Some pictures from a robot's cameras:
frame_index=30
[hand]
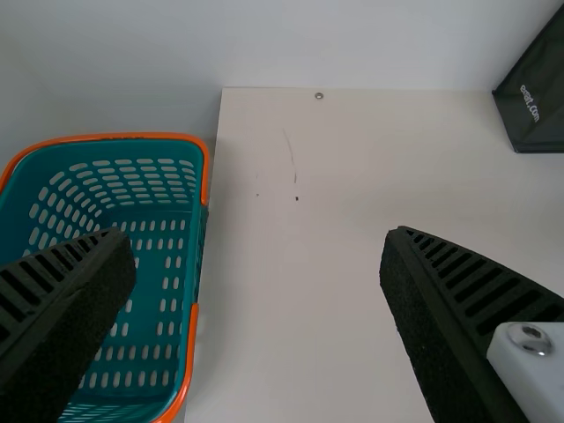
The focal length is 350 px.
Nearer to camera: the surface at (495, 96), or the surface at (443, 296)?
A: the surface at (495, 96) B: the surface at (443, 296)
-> B
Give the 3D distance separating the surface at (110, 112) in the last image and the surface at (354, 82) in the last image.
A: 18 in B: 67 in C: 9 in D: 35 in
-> A
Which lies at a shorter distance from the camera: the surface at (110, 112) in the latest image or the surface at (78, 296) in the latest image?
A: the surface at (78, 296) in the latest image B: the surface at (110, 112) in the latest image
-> A
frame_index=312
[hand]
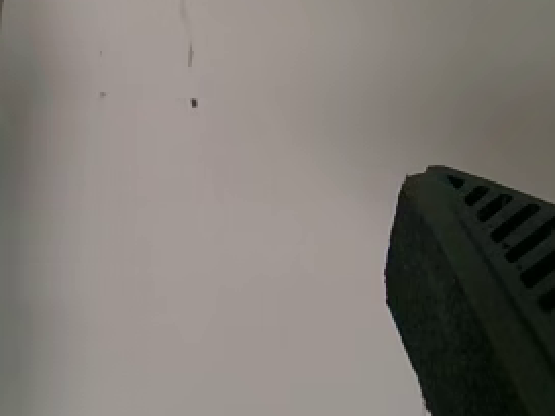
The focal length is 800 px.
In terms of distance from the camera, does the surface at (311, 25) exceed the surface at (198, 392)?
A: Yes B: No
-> A
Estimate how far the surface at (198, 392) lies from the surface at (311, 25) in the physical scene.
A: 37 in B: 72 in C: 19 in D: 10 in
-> D
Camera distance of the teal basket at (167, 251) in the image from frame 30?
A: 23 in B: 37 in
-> A
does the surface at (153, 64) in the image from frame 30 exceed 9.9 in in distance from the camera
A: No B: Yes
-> B
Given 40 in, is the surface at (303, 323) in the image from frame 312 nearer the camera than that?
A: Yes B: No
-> A
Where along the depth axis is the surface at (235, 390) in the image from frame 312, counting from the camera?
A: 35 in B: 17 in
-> B
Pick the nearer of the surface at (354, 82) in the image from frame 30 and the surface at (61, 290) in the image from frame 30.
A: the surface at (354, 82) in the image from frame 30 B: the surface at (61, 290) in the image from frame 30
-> B
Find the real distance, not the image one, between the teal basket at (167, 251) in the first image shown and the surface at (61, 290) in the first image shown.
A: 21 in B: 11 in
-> A
